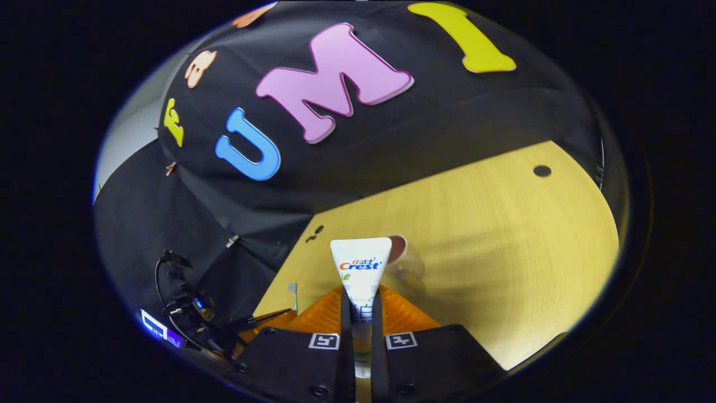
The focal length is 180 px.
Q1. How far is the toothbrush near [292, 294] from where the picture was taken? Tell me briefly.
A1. The distance between the lens and the toothbrush near [292, 294] is 52.7 centimetres.

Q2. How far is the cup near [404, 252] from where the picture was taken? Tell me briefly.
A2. The distance between the lens and the cup near [404, 252] is 28.7 centimetres.

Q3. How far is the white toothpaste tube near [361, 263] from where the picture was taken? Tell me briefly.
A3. The distance between the lens and the white toothpaste tube near [361, 263] is 12.9 centimetres.

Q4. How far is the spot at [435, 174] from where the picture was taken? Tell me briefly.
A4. The distance between the lens and the spot at [435, 174] is 56.3 centimetres.

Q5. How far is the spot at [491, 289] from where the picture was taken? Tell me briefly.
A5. The distance between the lens and the spot at [491, 289] is 20.5 centimetres.

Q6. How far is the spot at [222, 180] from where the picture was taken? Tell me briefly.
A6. The distance between the lens and the spot at [222, 180] is 74.3 centimetres.

